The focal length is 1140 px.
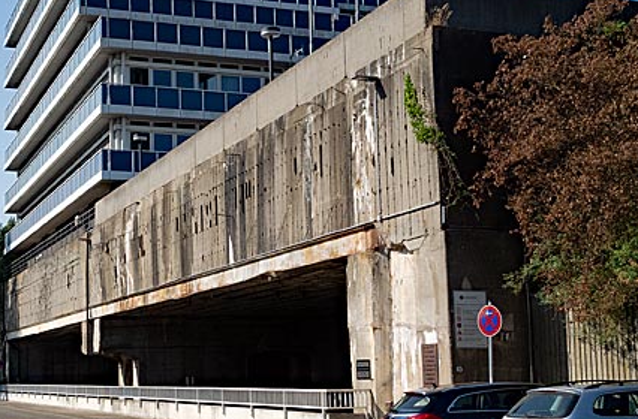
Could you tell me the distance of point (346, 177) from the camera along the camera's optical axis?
2647 cm

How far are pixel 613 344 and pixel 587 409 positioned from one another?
6.28 metres

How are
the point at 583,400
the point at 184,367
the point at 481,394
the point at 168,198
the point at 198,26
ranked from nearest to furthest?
the point at 583,400 → the point at 481,394 → the point at 168,198 → the point at 184,367 → the point at 198,26

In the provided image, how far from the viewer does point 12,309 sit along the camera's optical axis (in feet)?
246

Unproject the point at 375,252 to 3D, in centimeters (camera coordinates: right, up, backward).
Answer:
(123, -93, -2486)

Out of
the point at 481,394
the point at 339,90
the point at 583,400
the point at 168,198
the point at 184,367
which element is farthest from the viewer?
the point at 184,367

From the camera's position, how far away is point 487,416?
17509mm

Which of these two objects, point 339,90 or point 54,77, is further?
point 54,77

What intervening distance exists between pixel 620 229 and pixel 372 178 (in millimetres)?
7838

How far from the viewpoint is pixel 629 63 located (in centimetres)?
1869

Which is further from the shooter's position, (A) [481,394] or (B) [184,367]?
(B) [184,367]

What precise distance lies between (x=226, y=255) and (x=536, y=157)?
52.2ft

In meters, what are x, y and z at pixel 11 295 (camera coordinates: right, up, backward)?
(-20.53, -5.74, -75.99)

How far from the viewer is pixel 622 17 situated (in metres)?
24.0

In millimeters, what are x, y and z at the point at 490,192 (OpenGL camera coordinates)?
(3348, 337, -22152)

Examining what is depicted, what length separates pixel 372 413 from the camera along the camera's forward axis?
24.6 meters

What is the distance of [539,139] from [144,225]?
25.9m

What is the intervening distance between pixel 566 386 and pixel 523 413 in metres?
0.68

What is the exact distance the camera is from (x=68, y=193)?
69452 millimetres

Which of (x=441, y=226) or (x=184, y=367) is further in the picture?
(x=184, y=367)

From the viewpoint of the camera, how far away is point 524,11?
935 inches

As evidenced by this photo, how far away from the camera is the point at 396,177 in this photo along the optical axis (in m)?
24.2

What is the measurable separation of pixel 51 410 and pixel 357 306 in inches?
1140
